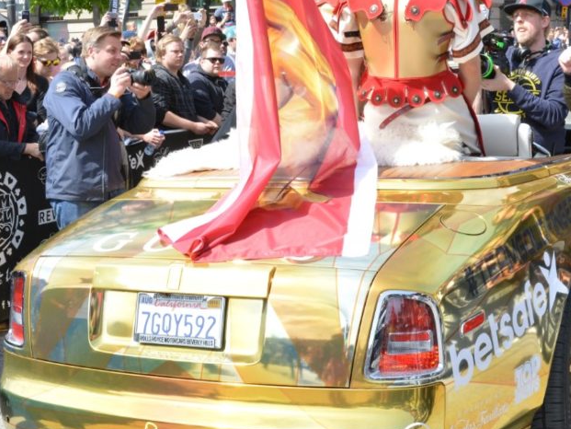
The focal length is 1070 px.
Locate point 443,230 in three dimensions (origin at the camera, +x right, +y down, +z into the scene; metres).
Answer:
(0.53, 0.05, 3.55)

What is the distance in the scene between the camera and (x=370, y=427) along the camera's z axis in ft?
10.3

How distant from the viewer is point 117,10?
63.7 ft

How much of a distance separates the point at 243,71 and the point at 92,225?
81 cm

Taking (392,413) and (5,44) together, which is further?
(5,44)

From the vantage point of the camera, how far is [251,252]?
138 inches

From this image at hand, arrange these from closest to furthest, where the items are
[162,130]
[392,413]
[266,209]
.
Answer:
[392,413]
[266,209]
[162,130]

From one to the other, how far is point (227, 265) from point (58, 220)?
3.32m

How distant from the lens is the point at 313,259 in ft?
11.1

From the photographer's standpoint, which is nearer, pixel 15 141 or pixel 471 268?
pixel 471 268

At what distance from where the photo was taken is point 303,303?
3.28m

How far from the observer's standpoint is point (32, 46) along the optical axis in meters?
8.34

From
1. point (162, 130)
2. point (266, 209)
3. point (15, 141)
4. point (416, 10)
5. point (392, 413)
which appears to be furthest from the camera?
point (162, 130)

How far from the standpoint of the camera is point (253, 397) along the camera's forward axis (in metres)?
3.27

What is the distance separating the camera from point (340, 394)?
3.20 m

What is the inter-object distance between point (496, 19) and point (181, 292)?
42140 mm

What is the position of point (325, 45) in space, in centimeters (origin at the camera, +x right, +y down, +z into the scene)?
(15, -64, 401)

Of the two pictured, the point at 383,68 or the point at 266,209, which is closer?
the point at 266,209

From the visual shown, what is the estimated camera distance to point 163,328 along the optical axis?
3424mm

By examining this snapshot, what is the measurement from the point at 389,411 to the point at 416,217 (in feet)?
2.48

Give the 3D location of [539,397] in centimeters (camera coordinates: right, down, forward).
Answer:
(89, 64, 373)

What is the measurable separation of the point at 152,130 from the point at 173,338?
456 centimetres

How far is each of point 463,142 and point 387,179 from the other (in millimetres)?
818
